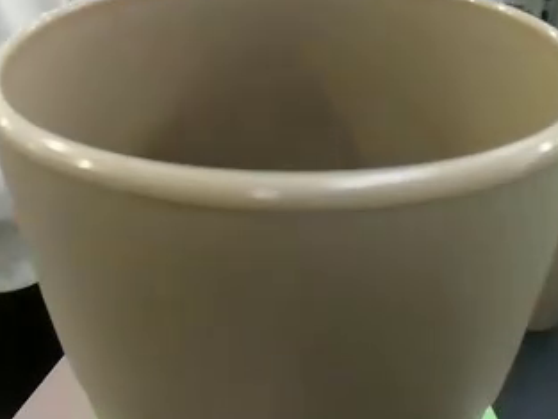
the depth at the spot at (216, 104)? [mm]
111 millimetres
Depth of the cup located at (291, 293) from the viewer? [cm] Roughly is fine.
5 centimetres
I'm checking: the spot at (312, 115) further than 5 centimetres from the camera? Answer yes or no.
yes
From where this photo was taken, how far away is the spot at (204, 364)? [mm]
61 millimetres
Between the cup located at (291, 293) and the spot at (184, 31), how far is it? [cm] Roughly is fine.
6 centimetres
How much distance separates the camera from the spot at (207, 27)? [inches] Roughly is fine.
4 inches
